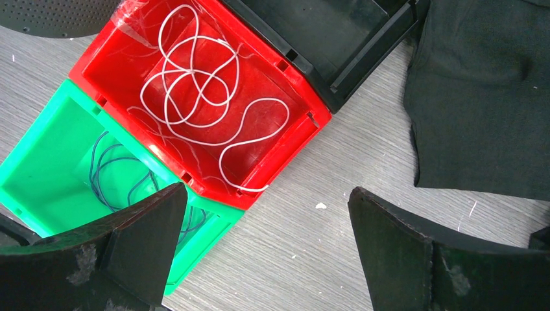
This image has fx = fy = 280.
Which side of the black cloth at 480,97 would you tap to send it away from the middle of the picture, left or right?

left

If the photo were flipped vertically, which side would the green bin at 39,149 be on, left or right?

left

